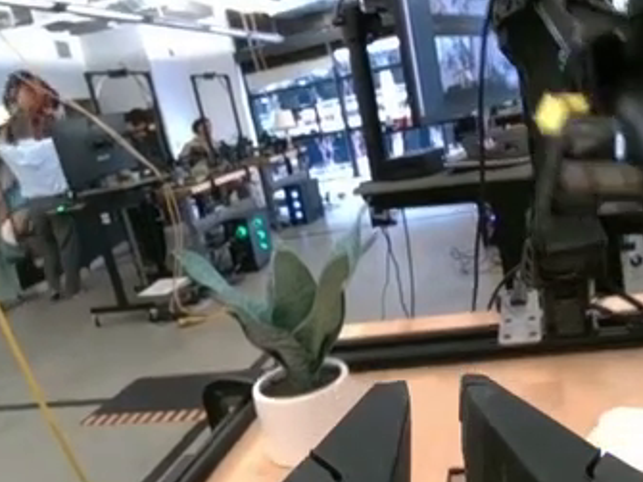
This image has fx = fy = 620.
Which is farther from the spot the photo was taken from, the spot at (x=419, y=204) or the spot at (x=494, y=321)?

From the camera's viewpoint, the farther of the spot at (x=419, y=204) and the spot at (x=494, y=321) is the spot at (x=419, y=204).

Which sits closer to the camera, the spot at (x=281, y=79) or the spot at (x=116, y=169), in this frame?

Checking the spot at (x=281, y=79) against the spot at (x=116, y=169), the one with less depth is the spot at (x=116, y=169).

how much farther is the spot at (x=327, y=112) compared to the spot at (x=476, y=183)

How much farther the spot at (x=327, y=112) is than the spot at (x=476, y=183) from the camera: 13.1 ft.

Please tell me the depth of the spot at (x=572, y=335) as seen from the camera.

Along the camera's viewing axis, the spot at (x=572, y=335) is 2.2 ft out.

